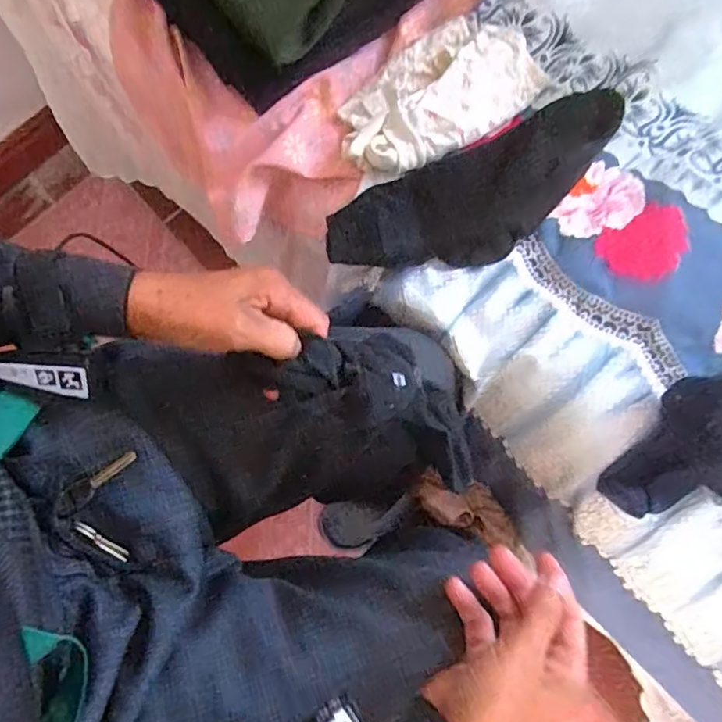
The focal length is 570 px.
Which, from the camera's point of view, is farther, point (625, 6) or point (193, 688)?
point (625, 6)

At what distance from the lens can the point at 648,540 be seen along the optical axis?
1.642ft

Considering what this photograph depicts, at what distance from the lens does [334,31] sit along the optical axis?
52.6cm

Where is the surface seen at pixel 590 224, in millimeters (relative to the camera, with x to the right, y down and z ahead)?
(208, -124, 529)

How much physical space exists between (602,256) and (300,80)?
1.061ft

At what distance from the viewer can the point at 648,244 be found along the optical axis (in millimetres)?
500

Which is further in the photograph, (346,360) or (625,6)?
(625,6)

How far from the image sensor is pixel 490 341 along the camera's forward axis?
1.705ft

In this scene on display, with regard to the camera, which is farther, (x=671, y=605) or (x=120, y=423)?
(x=671, y=605)

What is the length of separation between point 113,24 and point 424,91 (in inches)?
13.35

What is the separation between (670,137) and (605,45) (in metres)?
0.117

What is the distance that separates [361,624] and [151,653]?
15.1 cm

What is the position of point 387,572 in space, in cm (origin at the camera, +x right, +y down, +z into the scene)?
(2.2, 17.1, 45.9)

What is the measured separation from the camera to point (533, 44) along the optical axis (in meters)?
0.570

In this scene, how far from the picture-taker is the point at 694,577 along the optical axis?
49.5cm

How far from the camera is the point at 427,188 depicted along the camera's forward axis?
52.4 cm

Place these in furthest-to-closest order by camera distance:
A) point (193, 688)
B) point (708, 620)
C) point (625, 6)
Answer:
point (625, 6) → point (708, 620) → point (193, 688)

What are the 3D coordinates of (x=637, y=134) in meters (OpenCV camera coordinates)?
(0.255, -0.209, 0.541)

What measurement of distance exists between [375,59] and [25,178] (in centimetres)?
79.3

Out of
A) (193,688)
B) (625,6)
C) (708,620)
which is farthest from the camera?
(625,6)

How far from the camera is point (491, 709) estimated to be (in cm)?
32.7

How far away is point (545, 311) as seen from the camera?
511mm

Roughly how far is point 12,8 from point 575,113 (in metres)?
0.644
